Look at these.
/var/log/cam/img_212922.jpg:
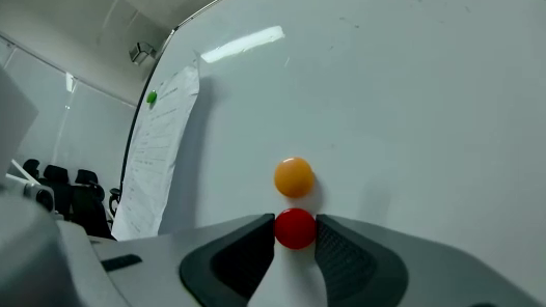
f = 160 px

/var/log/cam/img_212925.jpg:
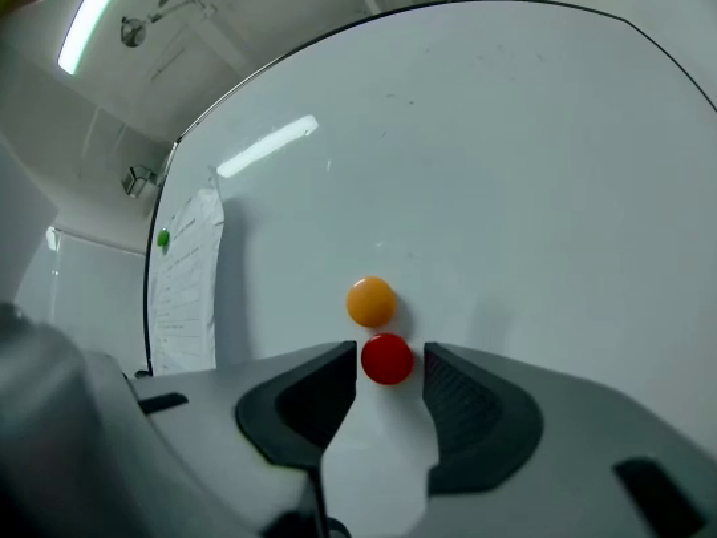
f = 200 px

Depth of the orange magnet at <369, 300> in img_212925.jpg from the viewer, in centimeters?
10.8cm
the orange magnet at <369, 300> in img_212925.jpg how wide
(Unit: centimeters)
2.8cm
